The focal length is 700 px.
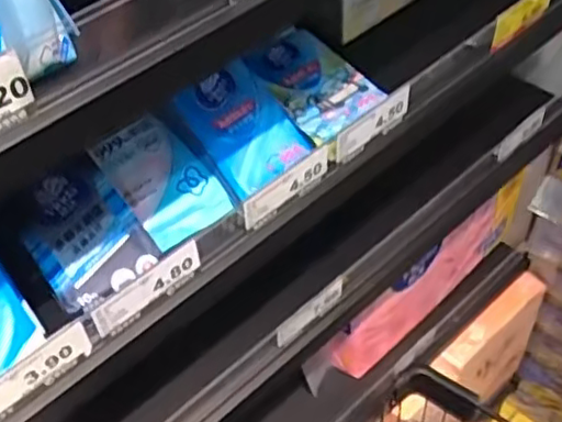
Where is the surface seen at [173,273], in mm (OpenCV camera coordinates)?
(-79, 46, 514)

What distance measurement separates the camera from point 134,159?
564 mm

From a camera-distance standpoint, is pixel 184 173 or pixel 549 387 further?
pixel 549 387

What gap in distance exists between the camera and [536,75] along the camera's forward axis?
3.330ft

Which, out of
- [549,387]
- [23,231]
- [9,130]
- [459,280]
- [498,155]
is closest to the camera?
[9,130]

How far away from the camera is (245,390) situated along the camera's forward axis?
69.3 centimetres

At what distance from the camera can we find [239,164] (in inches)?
22.14

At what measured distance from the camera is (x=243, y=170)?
56.2cm

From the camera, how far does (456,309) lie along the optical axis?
1126 mm

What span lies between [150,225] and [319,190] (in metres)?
0.151

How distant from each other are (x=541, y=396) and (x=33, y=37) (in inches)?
54.17

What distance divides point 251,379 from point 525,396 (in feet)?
3.292

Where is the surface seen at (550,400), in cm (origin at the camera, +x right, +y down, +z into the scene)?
(54.3, 38.2, 144.2)

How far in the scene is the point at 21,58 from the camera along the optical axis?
1.135 feet

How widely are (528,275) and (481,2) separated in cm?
58.0

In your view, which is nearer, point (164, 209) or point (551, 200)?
point (164, 209)

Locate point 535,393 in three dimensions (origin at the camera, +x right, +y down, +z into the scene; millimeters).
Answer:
(526, 379, 1480)

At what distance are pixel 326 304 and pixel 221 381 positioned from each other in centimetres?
13.5

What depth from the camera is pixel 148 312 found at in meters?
0.516

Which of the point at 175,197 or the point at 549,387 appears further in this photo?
the point at 549,387

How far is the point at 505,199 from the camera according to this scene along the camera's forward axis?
1.125 m

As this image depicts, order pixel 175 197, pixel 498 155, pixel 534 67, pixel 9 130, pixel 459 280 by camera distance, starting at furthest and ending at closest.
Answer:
pixel 459 280, pixel 534 67, pixel 498 155, pixel 175 197, pixel 9 130

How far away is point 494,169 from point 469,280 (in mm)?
337
